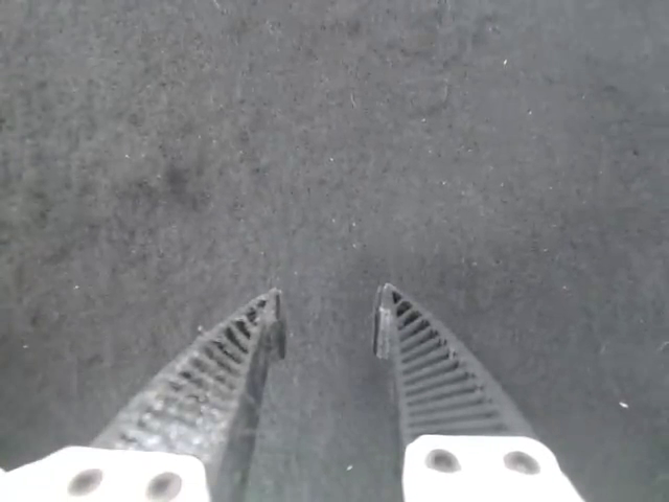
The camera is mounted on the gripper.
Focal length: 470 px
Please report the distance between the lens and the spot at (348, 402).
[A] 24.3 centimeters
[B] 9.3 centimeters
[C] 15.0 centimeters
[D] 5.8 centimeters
[C]
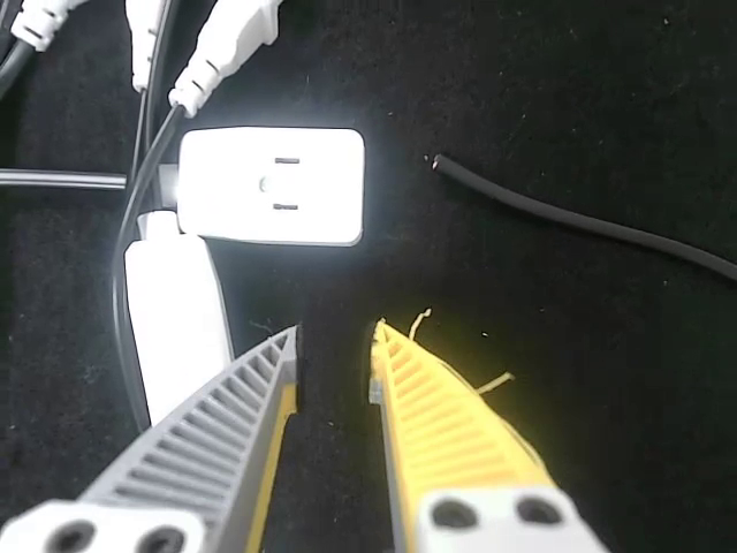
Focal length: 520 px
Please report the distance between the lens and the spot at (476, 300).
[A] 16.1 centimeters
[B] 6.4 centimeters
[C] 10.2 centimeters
[A]
